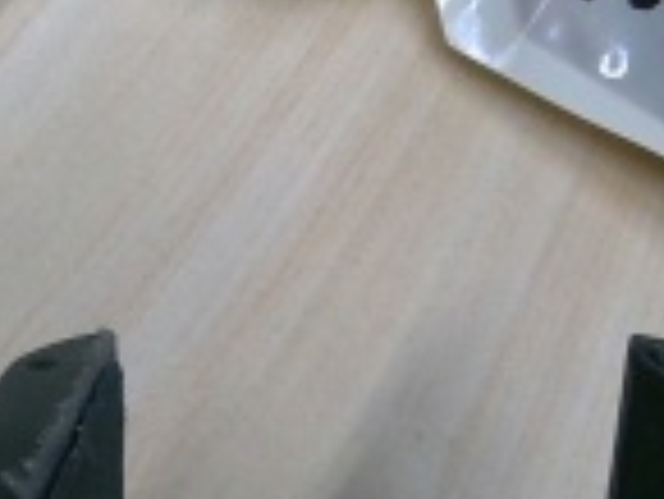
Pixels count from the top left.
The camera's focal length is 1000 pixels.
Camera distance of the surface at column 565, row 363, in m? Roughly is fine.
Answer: approximately 0.15 metres
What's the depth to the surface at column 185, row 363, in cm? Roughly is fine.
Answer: approximately 13 centimetres
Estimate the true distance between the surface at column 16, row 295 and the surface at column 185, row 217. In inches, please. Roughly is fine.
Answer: approximately 1 inch
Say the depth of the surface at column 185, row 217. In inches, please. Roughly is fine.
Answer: approximately 6 inches
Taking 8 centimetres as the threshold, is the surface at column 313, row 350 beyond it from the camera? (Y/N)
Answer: Y
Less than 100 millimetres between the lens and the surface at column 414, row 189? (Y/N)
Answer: N
